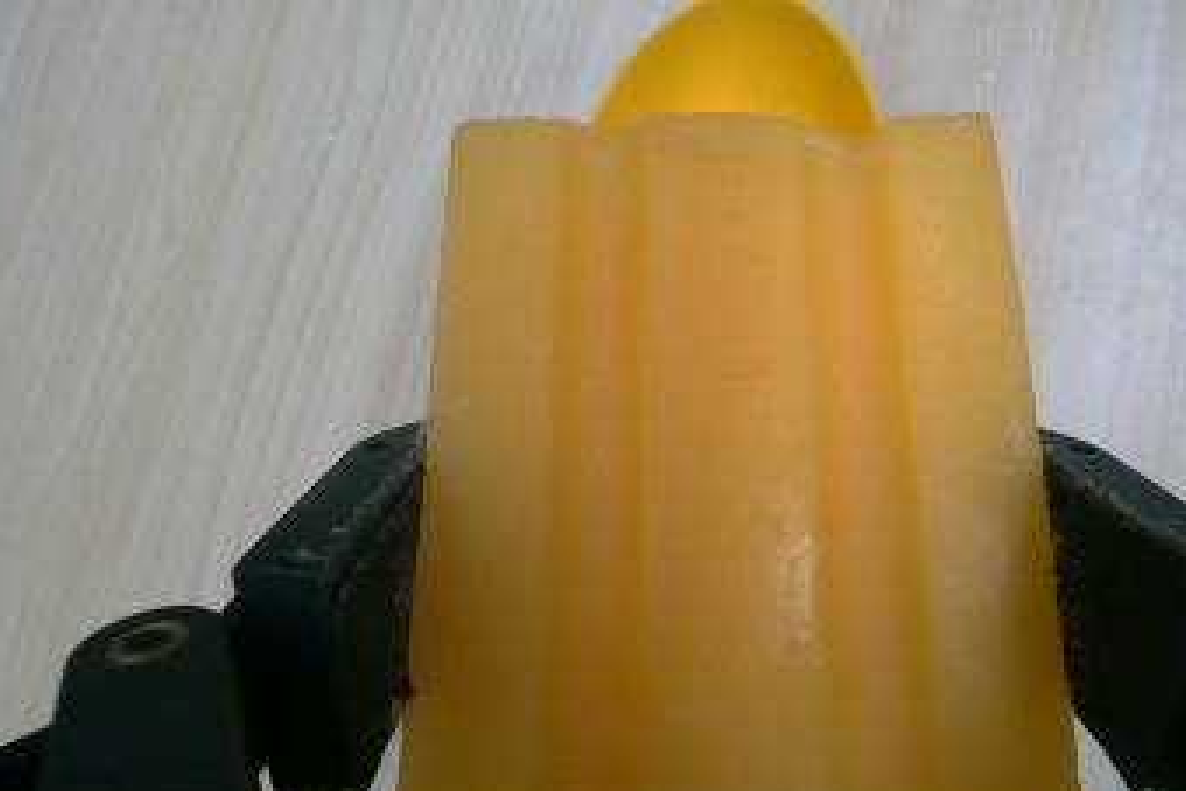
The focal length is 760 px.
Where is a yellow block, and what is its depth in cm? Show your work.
Location: (739, 649)
Opposite edges: (428, 477), (1040, 477)
Size in pixels = 1040 - 428 = 612 px
Physical size ≈ 6.4 cm
Distance = focal length × physical size / size in pixels = 760 × 6.4 / 612 = 7.9 cm
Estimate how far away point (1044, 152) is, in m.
0.23
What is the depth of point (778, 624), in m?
0.07
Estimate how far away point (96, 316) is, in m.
0.28
